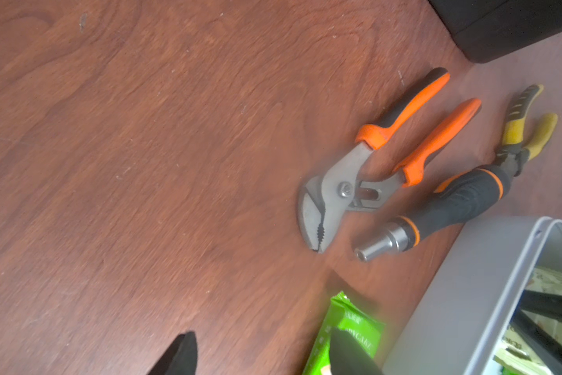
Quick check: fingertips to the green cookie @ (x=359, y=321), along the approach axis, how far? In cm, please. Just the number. 5.9
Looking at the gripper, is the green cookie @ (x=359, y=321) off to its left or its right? right
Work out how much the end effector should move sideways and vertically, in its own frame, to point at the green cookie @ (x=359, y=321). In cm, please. right 6.3; down 6.7
